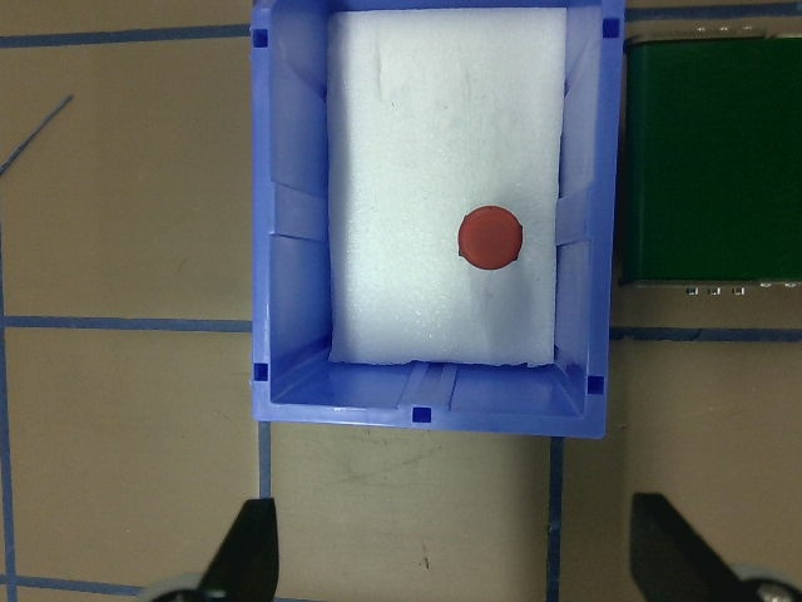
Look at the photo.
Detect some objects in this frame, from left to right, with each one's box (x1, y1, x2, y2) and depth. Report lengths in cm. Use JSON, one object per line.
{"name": "blue plastic bin", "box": [252, 0, 624, 438], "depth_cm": 37.4}
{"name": "white foam sheet", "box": [327, 9, 566, 366], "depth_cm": 42.1}
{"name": "red round cap", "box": [459, 206, 523, 270], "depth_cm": 34.5}
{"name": "green box", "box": [624, 39, 802, 283], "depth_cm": 36.2}

